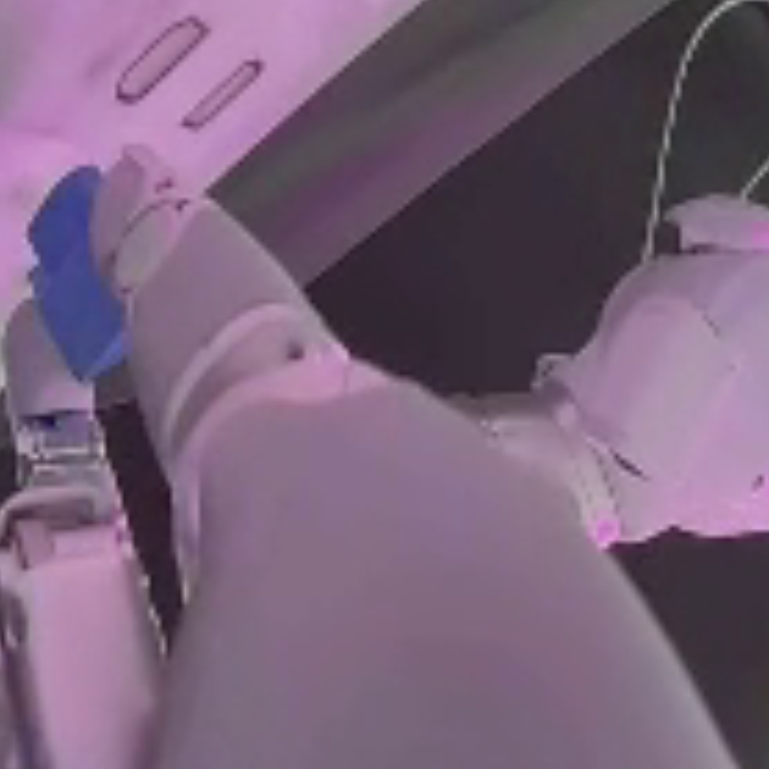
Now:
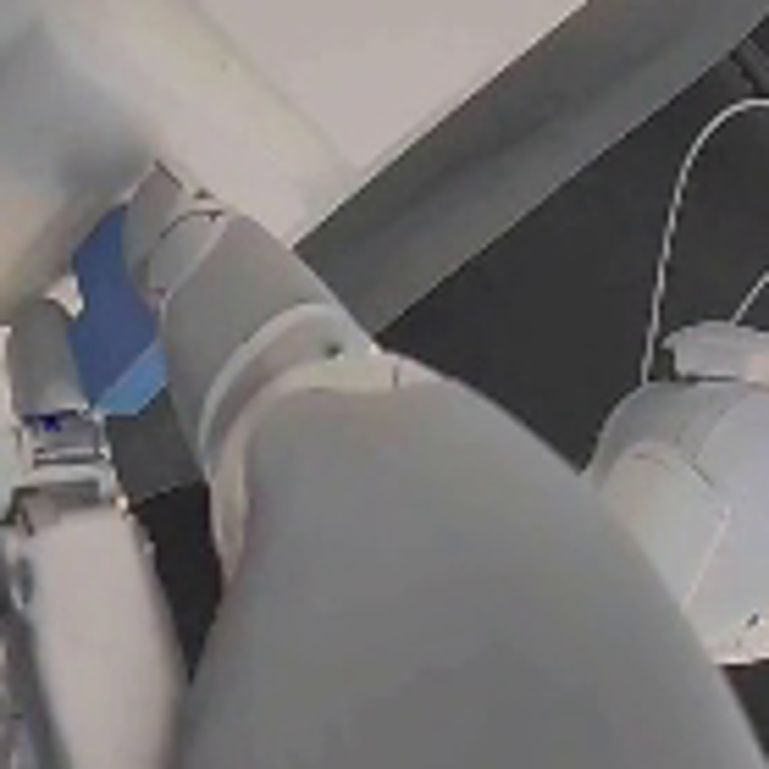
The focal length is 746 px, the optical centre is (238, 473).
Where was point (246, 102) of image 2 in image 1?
out of view
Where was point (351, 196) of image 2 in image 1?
[367, 46]
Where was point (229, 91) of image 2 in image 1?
out of view
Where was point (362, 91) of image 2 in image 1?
out of view
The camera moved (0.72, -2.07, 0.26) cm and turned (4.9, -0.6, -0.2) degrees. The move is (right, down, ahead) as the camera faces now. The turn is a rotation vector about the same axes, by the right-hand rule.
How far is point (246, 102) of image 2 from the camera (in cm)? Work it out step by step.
In image 1: out of view, so can't triangulate
Depth: about 14.7 cm
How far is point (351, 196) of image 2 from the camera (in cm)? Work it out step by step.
In image 1: (367, 46)
Lens distortion: too large to triangulate
Depth: about 24.7 cm
